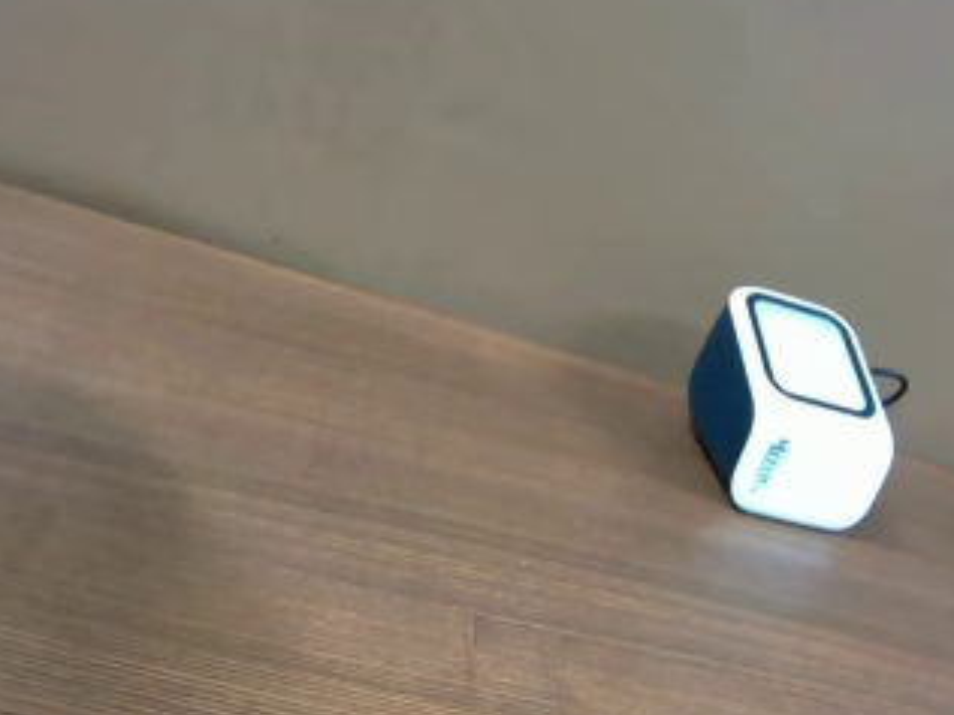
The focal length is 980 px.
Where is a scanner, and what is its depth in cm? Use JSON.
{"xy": [792, 408], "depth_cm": 51.6}
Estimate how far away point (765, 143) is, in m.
0.593
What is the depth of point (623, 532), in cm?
47.6
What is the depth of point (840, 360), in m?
0.561
